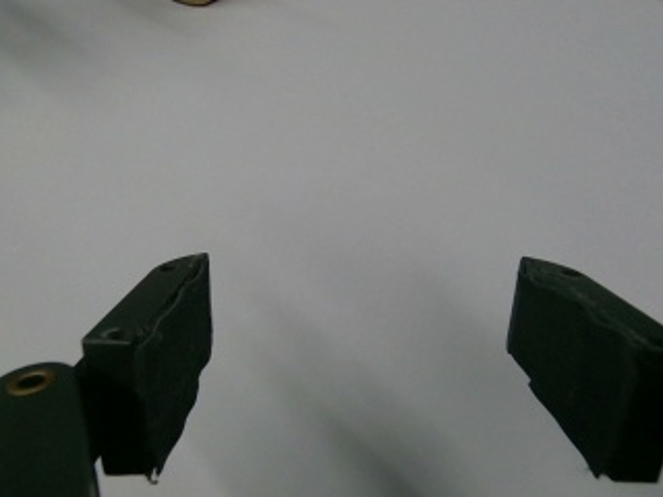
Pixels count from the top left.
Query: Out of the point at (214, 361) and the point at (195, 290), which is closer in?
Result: The point at (195, 290)
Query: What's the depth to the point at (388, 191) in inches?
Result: 8.1 inches
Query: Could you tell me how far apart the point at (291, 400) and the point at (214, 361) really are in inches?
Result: 1.2 inches
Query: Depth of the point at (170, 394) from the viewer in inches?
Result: 3.0 inches
